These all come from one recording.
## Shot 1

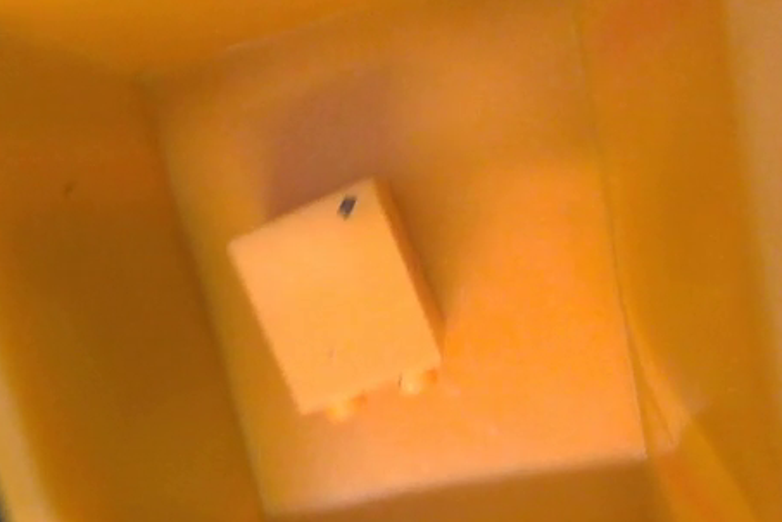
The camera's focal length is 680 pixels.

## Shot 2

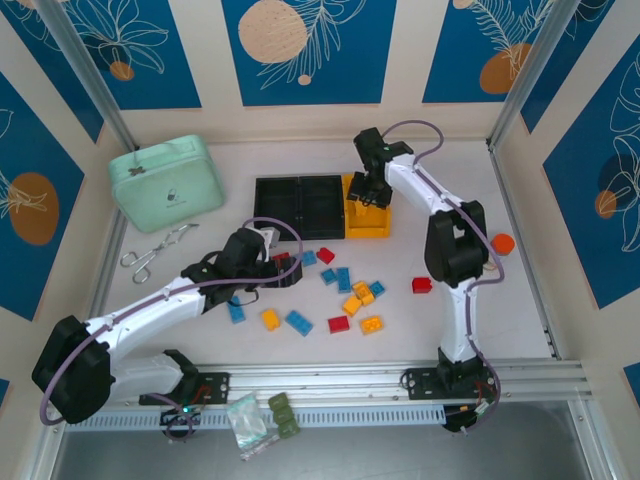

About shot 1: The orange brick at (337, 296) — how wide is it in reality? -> approximately 3.3 cm
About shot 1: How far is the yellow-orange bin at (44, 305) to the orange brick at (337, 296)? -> approximately 5.3 cm
